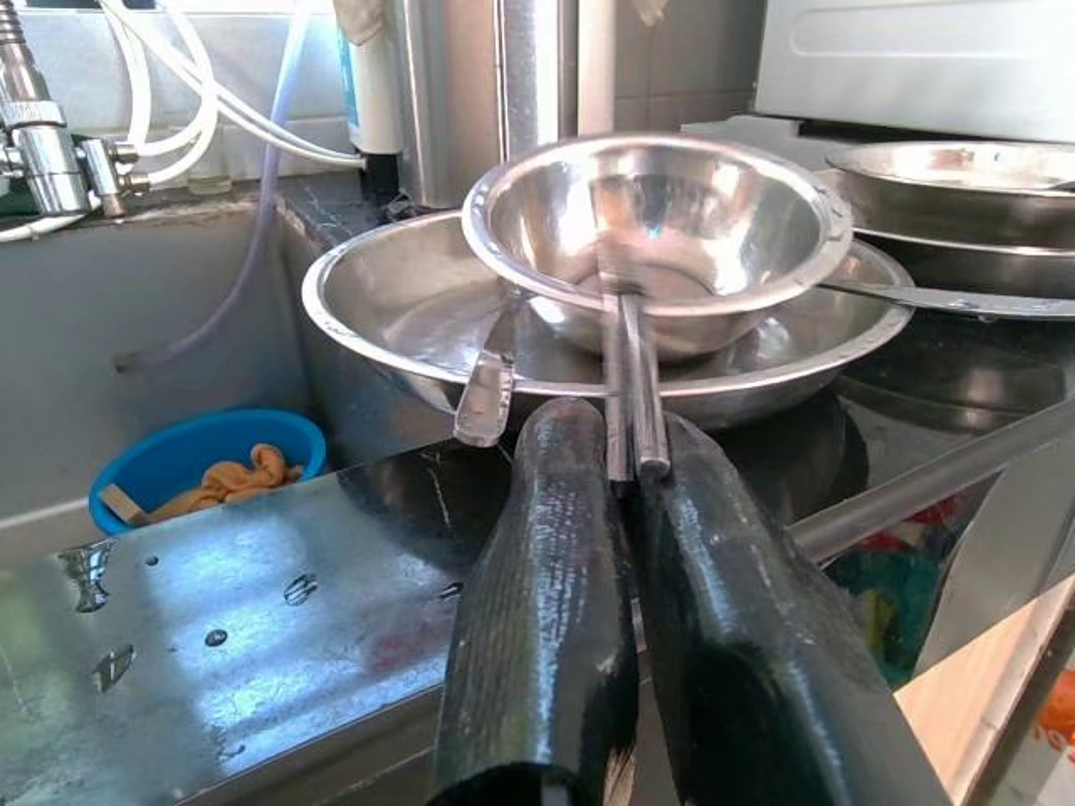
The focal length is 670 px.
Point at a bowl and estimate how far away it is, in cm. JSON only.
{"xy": [726, 230], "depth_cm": 22.1}
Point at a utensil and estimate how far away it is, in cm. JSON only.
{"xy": [991, 193], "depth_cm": 24.6}
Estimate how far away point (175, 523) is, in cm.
15.8
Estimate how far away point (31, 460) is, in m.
0.517
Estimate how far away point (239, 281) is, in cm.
52.6
